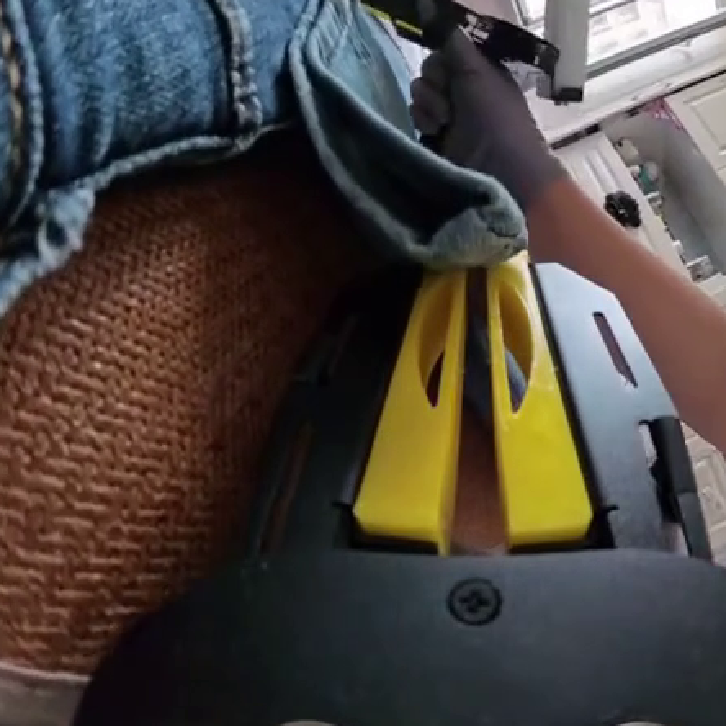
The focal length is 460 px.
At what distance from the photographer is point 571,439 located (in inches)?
2.89

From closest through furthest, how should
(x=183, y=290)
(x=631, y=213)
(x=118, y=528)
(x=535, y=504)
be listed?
(x=535, y=504) < (x=118, y=528) < (x=183, y=290) < (x=631, y=213)

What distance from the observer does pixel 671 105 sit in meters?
2.130

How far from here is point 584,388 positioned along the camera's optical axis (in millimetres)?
78

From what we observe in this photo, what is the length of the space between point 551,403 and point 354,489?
0.038 meters

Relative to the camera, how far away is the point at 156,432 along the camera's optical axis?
11.7 cm

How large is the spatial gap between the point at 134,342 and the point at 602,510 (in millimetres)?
114

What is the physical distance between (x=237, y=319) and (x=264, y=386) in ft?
0.079

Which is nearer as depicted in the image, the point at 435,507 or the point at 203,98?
the point at 435,507

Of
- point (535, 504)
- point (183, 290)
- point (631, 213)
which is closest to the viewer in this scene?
point (535, 504)

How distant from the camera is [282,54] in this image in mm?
146

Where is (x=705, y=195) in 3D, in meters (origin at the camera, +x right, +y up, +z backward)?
(2.120, 0.968, -2.175)

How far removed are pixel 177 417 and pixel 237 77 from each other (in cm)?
9.8

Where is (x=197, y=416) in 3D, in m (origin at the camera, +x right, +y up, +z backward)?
(-0.047, -0.016, -0.131)

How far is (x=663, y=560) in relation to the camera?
51 mm

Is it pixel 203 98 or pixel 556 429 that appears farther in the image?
pixel 203 98

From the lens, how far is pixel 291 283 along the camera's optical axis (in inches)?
7.45

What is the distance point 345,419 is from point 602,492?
4.5cm

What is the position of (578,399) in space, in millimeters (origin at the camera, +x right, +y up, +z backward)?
(38, -8, -77)

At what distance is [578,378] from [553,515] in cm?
2.8

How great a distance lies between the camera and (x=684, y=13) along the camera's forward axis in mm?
2162

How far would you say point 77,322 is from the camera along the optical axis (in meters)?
0.104
